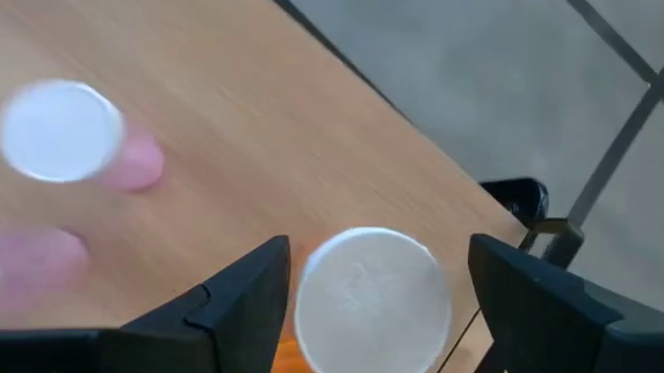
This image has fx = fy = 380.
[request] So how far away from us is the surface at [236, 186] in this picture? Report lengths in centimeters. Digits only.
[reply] 16.5
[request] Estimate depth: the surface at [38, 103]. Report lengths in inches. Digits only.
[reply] 3.8
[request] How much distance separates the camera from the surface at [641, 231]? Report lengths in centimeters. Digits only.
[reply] 139.0
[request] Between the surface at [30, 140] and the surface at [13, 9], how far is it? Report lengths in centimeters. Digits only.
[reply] 10.1
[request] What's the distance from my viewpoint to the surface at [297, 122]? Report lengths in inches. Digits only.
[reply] 6.8
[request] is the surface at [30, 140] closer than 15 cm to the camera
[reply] yes
